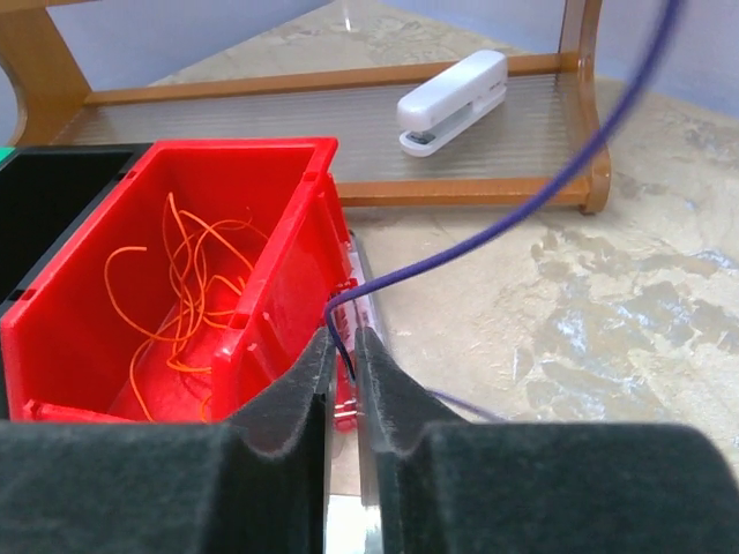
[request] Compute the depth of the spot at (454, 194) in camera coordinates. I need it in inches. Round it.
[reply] 13 inches
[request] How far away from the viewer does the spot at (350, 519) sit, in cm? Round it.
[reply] 22 centimetres
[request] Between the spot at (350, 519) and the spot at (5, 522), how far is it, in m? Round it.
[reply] 0.22 metres
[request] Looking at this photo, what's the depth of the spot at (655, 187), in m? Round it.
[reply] 0.35 metres
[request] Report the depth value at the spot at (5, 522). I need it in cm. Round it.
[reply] 3 centimetres
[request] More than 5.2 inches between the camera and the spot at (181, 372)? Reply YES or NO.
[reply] YES
